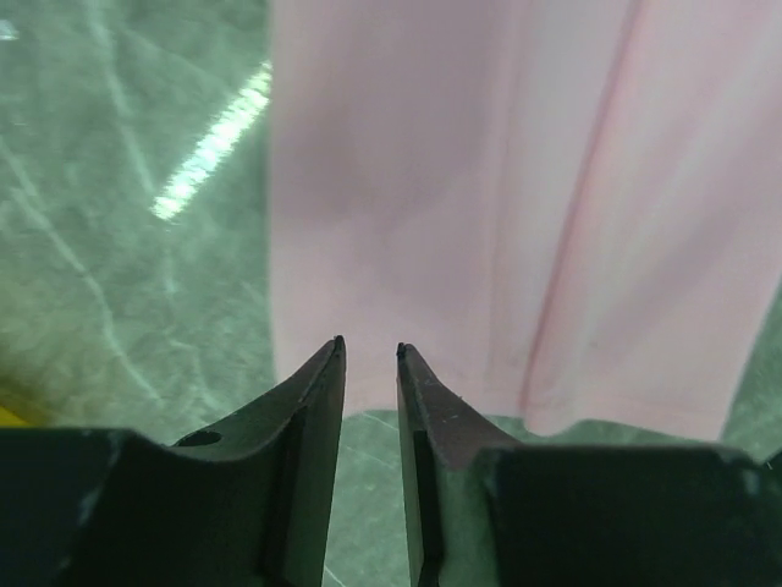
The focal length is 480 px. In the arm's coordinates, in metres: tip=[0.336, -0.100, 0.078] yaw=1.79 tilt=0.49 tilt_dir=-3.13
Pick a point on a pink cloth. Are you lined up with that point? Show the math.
Pink cloth: at (528, 190)
Where the gripper would land: (360, 275)
Gap right in the picture ≈ 0.073 m
Gap up in the picture ≈ 0.036 m
Picture right, in the arm's axes = (cos(yaw), sin(yaw)) = (cos(1.79), sin(1.79)) = (-0.217, 0.976)
Picture up, in the arm's axes = (-sin(yaw), cos(yaw)) = (-0.976, -0.217)
Move = gap right × picture right + gap up × picture up = 0.073 × (-0.217, 0.976) + 0.036 × (-0.976, -0.217) = (-0.051, 0.063) m
Goal = tip + move = (0.336, -0.100) + (-0.051, 0.063) = (0.285, -0.037) m
Length of the move = √((-0.051)² + 0.063²) = 0.081 m
Lined up (within 0.02 m)? 0.081 ≥ 0.02, so no
